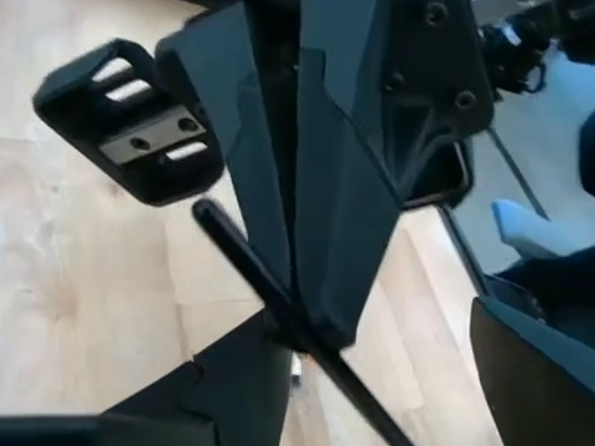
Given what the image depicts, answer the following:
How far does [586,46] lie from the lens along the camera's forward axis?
12.9cm

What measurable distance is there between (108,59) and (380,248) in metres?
0.098

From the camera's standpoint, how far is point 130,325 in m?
0.242

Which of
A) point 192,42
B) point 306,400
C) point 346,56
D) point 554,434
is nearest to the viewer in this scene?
point 554,434

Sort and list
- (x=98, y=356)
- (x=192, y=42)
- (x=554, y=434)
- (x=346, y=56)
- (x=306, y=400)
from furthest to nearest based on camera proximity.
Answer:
(x=306, y=400) > (x=98, y=356) > (x=192, y=42) > (x=346, y=56) > (x=554, y=434)

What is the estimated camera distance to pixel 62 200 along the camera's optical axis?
26.8 cm

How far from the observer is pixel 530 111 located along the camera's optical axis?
280.9 cm

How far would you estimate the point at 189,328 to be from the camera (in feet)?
0.828

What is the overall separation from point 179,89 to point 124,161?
0.051m

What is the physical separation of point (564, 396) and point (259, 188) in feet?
0.201

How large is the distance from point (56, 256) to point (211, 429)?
0.220 metres

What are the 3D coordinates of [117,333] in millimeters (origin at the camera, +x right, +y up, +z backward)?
(-87, -53, -237)

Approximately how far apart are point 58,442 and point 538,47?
0.694 m

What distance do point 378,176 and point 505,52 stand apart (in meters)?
0.614

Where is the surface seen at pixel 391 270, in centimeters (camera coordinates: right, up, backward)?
(6.8, -3.4, -33.7)

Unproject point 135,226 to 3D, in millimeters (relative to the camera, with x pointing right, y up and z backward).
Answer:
(-91, -2, -276)

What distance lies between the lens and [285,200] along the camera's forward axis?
89 mm

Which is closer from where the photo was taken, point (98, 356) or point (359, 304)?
point (359, 304)

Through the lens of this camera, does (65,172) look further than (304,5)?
Yes

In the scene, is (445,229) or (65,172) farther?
(445,229)

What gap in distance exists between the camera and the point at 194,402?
0.062 meters

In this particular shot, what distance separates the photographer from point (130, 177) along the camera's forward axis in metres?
0.171

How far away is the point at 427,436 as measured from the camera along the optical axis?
0.269 meters
